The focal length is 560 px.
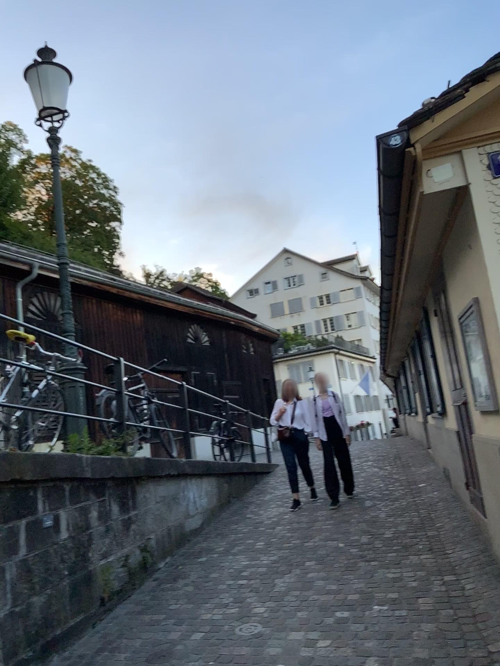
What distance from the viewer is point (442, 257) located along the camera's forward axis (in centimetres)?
429

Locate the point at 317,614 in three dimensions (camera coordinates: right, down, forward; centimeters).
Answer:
(47, 196, 378)

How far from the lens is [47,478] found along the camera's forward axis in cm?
378

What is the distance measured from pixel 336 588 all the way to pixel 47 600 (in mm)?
2065

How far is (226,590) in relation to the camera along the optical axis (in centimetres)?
443

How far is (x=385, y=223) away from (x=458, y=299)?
80 cm

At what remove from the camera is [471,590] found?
3842mm

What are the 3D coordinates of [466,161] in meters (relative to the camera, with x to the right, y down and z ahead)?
(1.29, -0.98, 3.31)

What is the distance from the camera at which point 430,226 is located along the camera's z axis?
153 inches

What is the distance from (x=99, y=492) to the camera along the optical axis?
4492 mm

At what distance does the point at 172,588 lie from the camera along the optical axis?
15.2 ft

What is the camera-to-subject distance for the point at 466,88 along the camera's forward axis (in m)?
3.08

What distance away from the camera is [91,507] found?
4348 mm

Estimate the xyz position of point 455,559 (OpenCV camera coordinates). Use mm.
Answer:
(1661, 1876, 4461)
